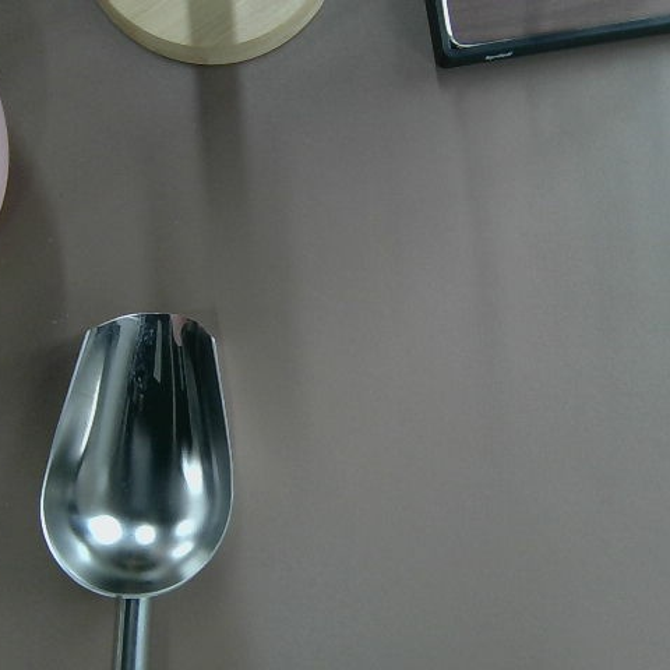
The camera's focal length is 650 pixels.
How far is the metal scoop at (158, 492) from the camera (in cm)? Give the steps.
Real size ≈ 9.8 cm
Endpoints: (42, 492), (231, 492)
Size in pixels = 231 - 42 = 189 px
Distance from the camera = focal length * real size / size in pixels = 650 * 9.8 / 189 = 33.7 cm
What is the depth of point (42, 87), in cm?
37.5
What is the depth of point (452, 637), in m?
0.38
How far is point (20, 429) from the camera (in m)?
0.37
